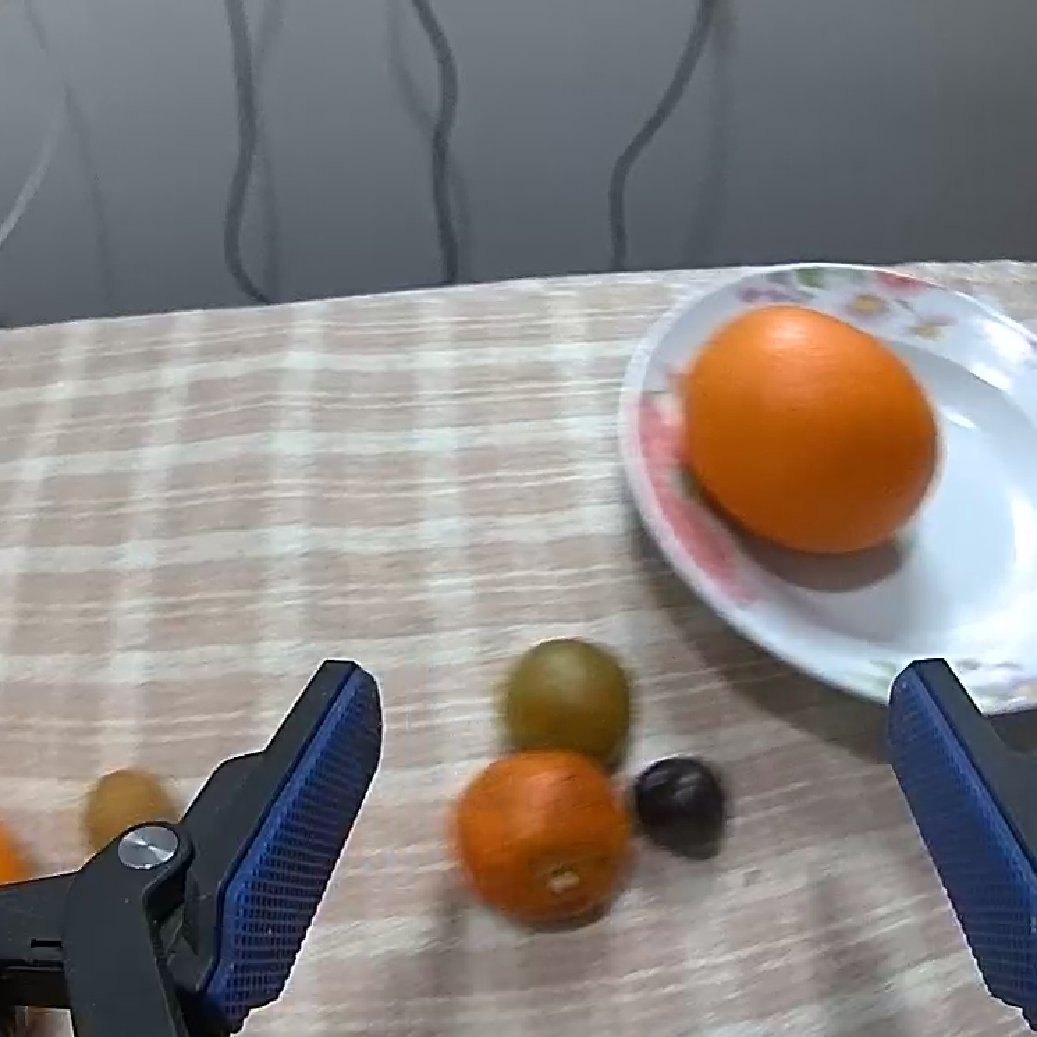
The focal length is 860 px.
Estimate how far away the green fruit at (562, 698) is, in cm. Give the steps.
Real size ≈ 3.3 cm
Edge pixels: (498, 685), (633, 714)
Size in pixels = √((633 − 498)² + (714 − 685)²) = 138 px
Distance = focal length × real size / size in pixels = 860 × 3.3 / 138 = 20.6 cm
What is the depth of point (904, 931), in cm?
18.1
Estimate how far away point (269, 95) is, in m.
0.415
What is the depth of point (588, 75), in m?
0.455
